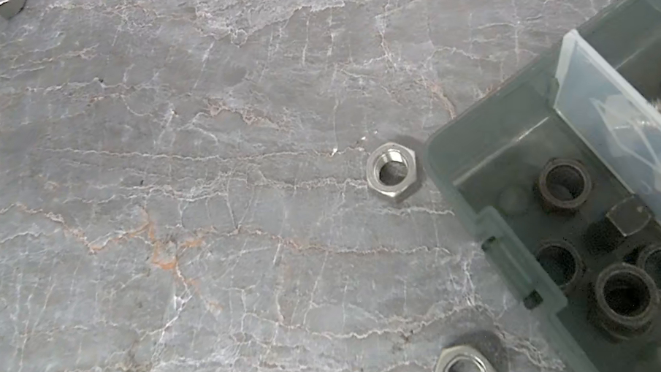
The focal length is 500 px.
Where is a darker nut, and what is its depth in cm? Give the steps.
Pixel: (563, 180)
Opposite edges: (535, 183), (591, 187)
Apparent size = √((591 - 535)² + (187 - 183)²) = 56 px
Real size ≈ 2.2 cm
Depth = focal length × real size / apparent size = 500 × 2.2 / 56 = 19.6 cm
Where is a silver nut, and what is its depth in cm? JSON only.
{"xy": [393, 174], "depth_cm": 24.0}
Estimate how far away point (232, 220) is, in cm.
25.7
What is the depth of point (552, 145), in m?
0.220
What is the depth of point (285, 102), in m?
0.270
